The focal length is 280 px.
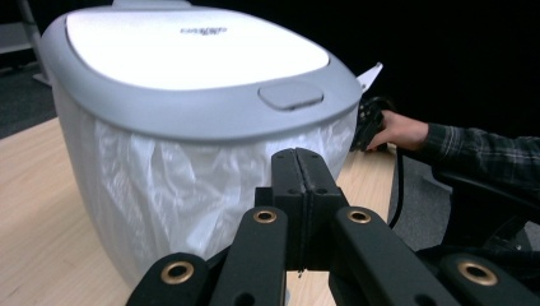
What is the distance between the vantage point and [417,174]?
1.670m

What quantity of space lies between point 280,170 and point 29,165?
19.18 inches

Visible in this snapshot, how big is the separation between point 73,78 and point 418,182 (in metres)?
1.776

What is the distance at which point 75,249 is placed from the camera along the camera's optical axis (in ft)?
1.055

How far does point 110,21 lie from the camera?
187 mm

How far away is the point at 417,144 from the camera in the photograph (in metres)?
0.512

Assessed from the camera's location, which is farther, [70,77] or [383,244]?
[70,77]

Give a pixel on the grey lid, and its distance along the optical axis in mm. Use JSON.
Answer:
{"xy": [192, 65], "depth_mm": 154}

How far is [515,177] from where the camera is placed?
0.460 m

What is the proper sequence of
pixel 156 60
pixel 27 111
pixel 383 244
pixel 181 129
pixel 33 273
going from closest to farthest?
pixel 383 244
pixel 181 129
pixel 156 60
pixel 33 273
pixel 27 111

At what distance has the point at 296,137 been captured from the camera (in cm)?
14.5

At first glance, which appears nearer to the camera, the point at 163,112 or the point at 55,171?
the point at 163,112

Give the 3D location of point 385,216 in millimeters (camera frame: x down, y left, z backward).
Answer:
(101, -186, -438)

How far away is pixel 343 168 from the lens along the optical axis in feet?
1.711

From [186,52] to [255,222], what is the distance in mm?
132

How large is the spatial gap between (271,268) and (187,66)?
12.8 cm

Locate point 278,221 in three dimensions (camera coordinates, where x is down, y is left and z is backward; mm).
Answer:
(18, -2, -70)

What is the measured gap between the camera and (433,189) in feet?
5.167
